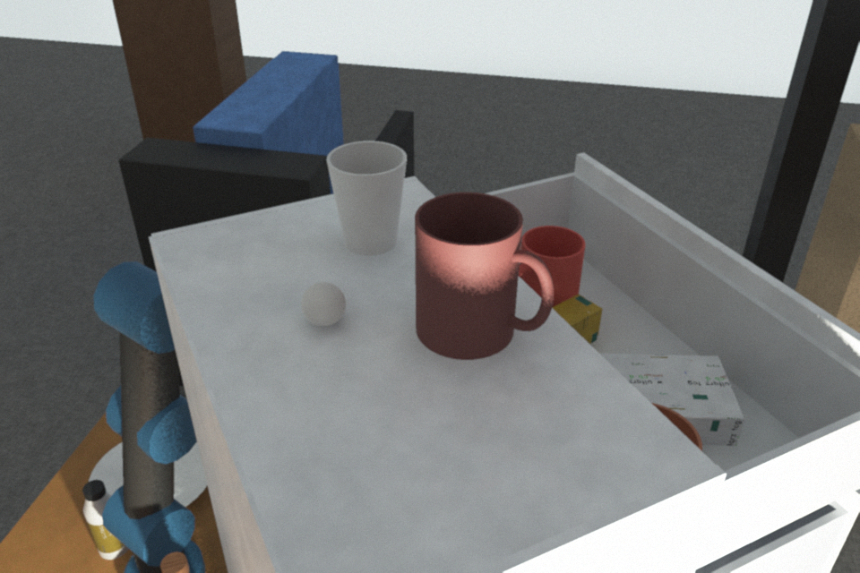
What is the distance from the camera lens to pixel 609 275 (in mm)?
1017

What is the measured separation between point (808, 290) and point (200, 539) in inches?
70.61

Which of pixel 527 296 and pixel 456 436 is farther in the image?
pixel 527 296

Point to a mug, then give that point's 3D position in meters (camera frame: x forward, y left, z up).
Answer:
(472, 275), at (0.616, -0.034, 0.009)

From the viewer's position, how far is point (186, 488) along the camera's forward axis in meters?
1.303

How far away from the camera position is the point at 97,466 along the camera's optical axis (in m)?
1.320

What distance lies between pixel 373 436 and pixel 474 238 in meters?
0.206

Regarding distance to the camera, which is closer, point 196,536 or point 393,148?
point 393,148

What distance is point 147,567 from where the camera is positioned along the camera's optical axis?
1.096 meters

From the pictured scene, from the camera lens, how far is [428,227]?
67.1 centimetres

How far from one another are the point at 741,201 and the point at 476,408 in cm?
363.8

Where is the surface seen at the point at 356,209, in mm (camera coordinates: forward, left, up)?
(765, 73, 75)

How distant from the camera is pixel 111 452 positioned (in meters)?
1.347

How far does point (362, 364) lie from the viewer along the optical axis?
2.165 ft

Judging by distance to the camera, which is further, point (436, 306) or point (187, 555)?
point (187, 555)

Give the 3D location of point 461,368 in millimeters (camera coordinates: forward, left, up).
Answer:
(656, -27, -69)

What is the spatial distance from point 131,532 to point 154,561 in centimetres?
5.3

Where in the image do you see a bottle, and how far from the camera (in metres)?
[94, 519], 1.142 metres

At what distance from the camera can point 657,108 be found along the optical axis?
4.879 meters
